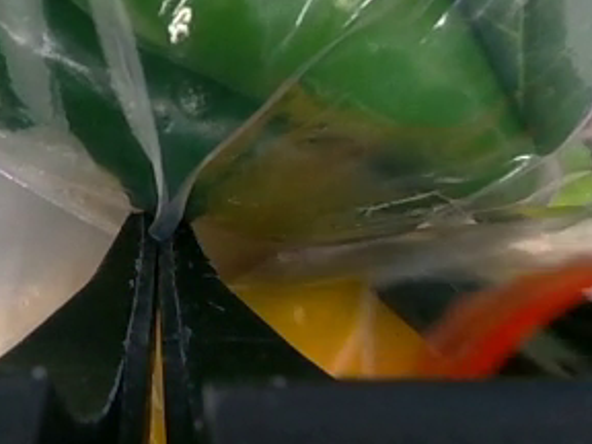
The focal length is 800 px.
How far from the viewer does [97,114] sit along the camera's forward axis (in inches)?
5.31

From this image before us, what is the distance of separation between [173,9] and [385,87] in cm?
3.9

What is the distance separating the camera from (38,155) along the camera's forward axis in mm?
143

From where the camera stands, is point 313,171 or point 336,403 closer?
point 336,403

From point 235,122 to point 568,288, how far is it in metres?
0.078

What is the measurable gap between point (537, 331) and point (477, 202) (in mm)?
30

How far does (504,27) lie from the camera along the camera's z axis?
0.147 m

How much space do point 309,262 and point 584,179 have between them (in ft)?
0.214

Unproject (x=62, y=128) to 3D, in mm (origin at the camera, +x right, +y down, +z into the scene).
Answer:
(-41, -16, 137)

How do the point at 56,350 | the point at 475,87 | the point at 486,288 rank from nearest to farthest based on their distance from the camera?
the point at 56,350 → the point at 475,87 → the point at 486,288

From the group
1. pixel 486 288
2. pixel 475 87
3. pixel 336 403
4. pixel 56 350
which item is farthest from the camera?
pixel 486 288

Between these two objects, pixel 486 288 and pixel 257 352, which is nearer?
pixel 257 352

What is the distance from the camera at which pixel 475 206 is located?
17.3 cm

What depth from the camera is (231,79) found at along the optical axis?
0.438ft

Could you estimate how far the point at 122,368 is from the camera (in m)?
0.080

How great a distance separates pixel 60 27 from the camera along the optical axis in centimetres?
12.7

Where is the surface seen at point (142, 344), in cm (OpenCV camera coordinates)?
(-1.8, 1.4, 9.2)

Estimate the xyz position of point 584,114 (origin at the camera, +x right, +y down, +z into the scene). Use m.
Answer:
(0.058, -0.022, 0.171)

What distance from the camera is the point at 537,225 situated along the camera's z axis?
18.6 cm

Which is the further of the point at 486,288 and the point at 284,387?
the point at 486,288

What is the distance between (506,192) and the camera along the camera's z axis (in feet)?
0.570

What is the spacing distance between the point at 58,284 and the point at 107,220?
1.6 cm

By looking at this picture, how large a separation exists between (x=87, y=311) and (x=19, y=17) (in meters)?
0.057
